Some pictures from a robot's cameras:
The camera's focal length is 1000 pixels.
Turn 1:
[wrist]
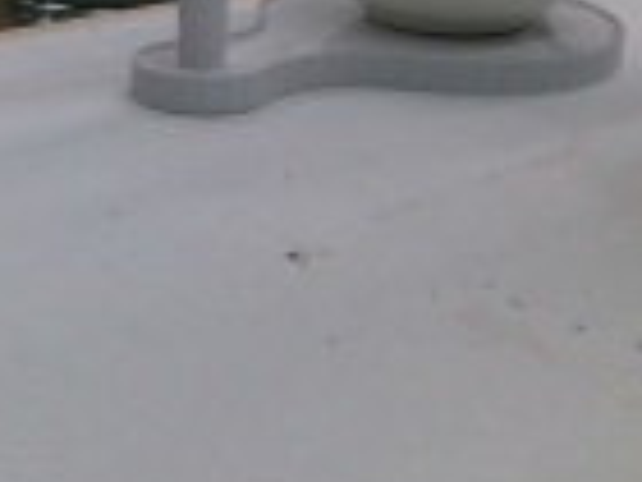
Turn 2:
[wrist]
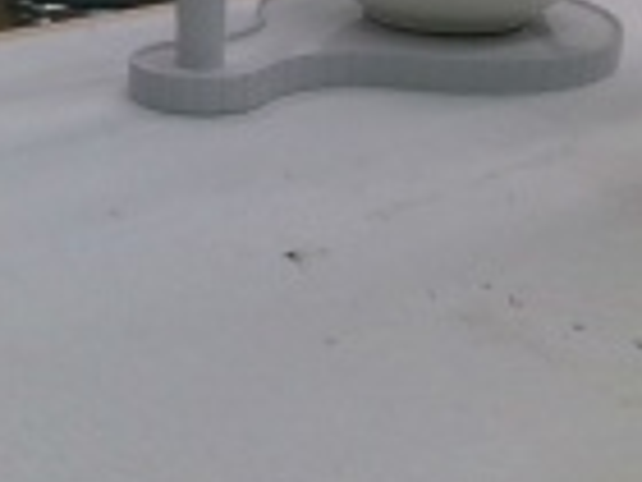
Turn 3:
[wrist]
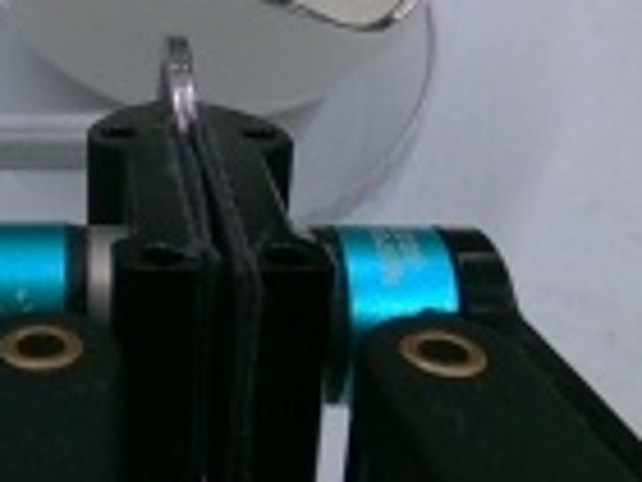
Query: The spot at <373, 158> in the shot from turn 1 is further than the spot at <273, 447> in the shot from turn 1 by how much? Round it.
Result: Around 15 cm
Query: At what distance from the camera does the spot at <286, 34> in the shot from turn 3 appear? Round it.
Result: Around 23 cm
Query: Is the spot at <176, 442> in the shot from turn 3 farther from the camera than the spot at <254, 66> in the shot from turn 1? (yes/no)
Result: No
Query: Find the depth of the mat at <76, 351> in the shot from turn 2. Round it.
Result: Around 24 cm
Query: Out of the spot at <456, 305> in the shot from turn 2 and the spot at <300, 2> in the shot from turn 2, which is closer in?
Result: The spot at <456, 305> in the shot from turn 2
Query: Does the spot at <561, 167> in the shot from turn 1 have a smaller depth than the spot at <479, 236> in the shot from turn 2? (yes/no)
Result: No
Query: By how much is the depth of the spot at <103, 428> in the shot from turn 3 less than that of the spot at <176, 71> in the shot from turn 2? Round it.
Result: 33 cm
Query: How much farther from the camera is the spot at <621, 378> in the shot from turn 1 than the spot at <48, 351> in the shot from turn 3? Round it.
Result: 18 cm
